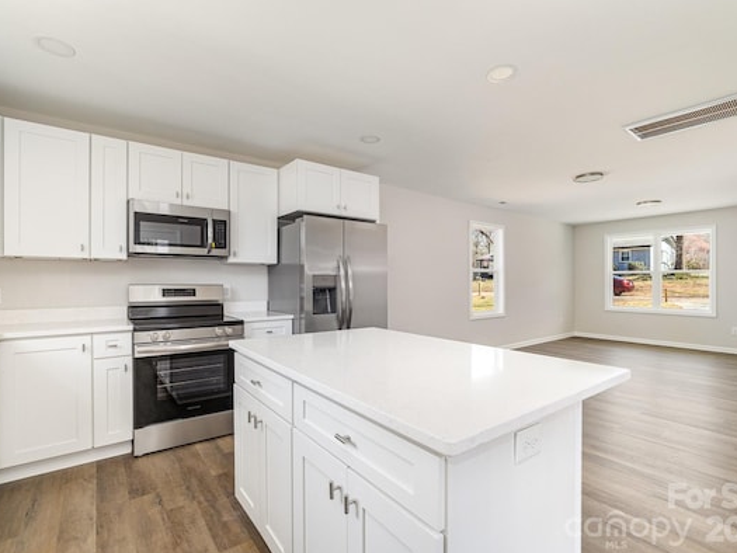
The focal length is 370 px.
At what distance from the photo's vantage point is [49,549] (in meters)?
1.78

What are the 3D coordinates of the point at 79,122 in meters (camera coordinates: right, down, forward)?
(-2.26, -1.21, 2.88)

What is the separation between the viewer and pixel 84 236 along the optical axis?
2679 mm

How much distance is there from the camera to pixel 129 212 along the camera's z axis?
280 cm

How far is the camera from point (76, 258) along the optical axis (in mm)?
2737

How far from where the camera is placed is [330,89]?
2.40m

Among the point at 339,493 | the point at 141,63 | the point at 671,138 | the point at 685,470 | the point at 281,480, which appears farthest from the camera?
the point at 671,138

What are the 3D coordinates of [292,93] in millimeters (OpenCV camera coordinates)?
(-502, -1214, 2451)

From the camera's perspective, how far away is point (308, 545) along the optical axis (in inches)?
54.9

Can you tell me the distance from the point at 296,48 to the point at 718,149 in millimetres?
3939

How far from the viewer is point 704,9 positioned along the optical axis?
66.4 inches

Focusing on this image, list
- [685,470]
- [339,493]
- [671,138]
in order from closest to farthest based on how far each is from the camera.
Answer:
[339,493] < [685,470] < [671,138]

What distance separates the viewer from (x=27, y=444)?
2.35 meters

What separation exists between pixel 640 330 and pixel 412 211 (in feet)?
17.9

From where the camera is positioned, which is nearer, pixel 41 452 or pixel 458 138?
pixel 41 452

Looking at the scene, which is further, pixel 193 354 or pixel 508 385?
pixel 193 354

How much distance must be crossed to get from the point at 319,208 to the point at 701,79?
2.80 m

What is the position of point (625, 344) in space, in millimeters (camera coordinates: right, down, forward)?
(4897, 1293, 7232)

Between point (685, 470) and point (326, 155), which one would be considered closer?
point (685, 470)

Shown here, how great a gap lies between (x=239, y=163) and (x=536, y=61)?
8.01ft

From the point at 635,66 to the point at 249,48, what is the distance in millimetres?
2177

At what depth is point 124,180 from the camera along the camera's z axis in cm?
282

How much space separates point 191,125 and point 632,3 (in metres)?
2.88
